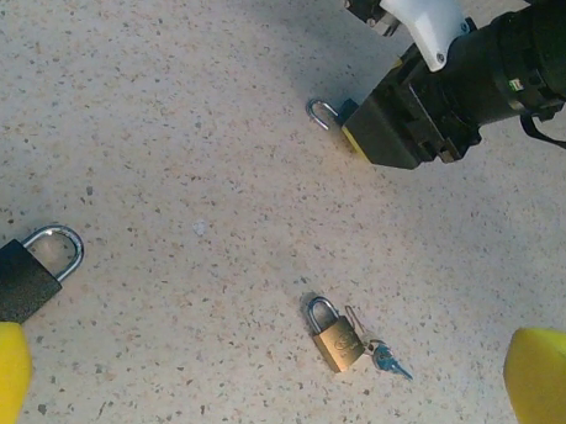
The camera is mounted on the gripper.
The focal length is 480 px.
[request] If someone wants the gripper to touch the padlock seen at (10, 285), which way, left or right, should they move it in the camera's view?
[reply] left
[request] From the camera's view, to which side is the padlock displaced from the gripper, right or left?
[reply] left
